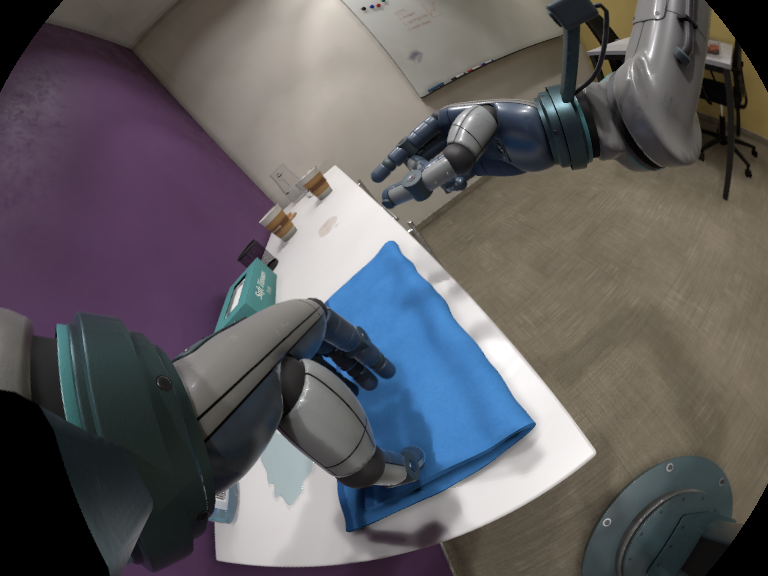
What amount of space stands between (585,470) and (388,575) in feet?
2.128

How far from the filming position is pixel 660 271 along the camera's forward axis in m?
0.647

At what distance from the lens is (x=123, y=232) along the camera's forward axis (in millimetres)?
363

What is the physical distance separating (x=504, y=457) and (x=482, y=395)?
0.150 feet

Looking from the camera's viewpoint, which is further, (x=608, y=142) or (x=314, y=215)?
(x=314, y=215)

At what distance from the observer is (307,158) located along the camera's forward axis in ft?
4.723

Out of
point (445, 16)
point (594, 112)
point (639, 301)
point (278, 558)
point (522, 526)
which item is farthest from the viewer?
point (445, 16)

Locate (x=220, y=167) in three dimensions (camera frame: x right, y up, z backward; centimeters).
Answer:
(-85.5, 63.0, -107.0)

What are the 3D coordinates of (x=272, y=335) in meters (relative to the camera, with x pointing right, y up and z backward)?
(-0.037, -0.016, -0.080)

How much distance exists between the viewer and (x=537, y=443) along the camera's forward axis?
121 mm

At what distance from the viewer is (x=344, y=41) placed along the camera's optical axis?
1071 millimetres

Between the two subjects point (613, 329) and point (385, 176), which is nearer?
point (385, 176)

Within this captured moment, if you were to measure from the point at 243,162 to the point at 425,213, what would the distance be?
1316 millimetres

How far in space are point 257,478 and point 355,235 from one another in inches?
16.89

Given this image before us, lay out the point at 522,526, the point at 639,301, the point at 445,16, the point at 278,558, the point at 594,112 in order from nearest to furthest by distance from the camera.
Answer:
the point at 594,112 < the point at 278,558 < the point at 522,526 < the point at 639,301 < the point at 445,16

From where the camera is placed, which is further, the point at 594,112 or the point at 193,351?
the point at 594,112

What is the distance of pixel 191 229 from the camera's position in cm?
62.1

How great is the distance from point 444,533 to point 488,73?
225.8 cm

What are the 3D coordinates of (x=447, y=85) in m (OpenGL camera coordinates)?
(0.435, 1.386, -1.365)

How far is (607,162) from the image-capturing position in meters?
1.145

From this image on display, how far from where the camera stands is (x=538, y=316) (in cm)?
96.1

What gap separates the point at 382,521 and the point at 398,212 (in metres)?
1.806

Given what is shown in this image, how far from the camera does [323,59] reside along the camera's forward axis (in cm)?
111.4
